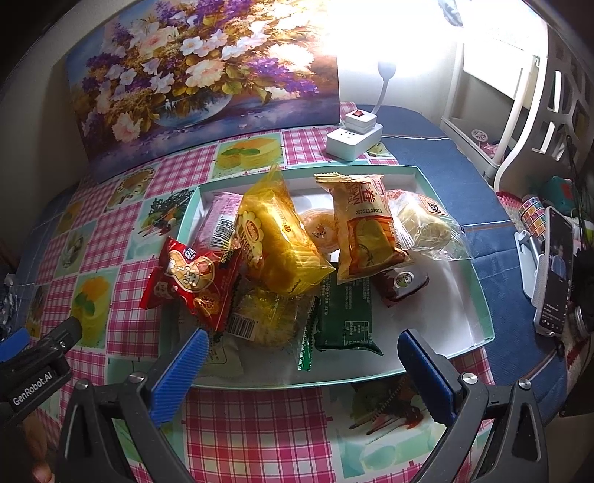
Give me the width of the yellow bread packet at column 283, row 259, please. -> 0.047 metres.
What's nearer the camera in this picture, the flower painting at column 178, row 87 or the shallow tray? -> The shallow tray.
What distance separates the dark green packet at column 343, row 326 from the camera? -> 0.166 metres.
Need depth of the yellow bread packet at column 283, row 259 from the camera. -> 0.147 metres.
